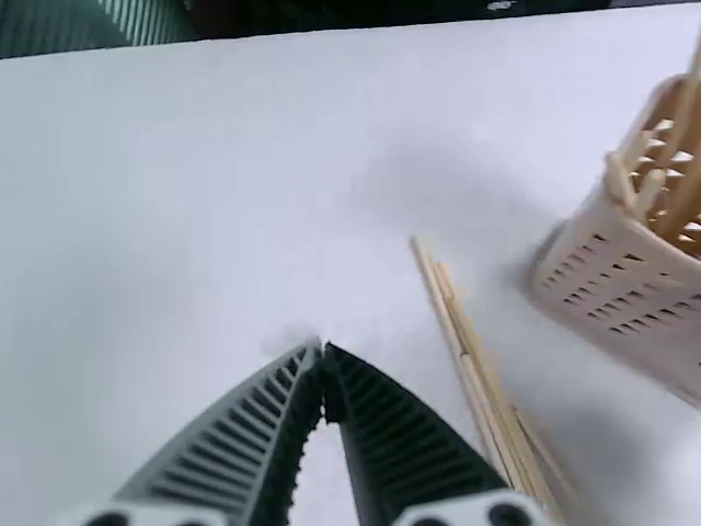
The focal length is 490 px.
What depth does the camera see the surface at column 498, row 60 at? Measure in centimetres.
39.9 cm
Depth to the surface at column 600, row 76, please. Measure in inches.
15.2 in
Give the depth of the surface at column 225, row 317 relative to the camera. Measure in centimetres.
35.7 cm
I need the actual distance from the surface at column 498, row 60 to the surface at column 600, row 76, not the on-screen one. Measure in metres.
0.078 m
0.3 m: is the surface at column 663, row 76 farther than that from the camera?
yes
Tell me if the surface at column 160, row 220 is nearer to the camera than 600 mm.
yes
